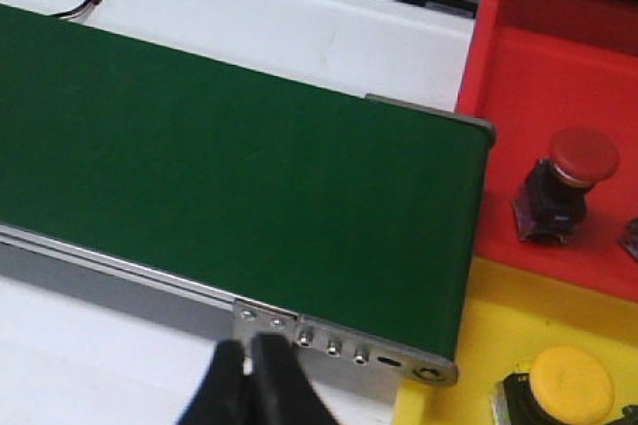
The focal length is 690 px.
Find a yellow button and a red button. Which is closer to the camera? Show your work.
Yellow button: at (569, 382), depth: about 31.7 cm
Red button: at (582, 152), depth: about 38.3 cm
Compare the depths: 31.7 < 38.3
Closer: yellow button
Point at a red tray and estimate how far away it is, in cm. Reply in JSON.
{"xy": [559, 56], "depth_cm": 52.8}
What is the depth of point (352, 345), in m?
0.337
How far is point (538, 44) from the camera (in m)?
0.534
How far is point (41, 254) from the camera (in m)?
0.368
